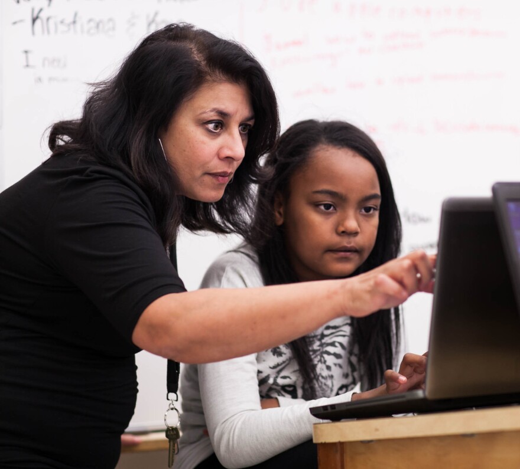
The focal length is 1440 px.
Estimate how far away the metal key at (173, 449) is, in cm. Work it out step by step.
Endpoints: (171, 426), (171, 467)
Actual span ≈ 5.4 cm
Span in the image = 467 - 426 = 41 px
Depth = focal length · actual span / span in the image = 1440 · 5.4 / 41 = 189.7 cm
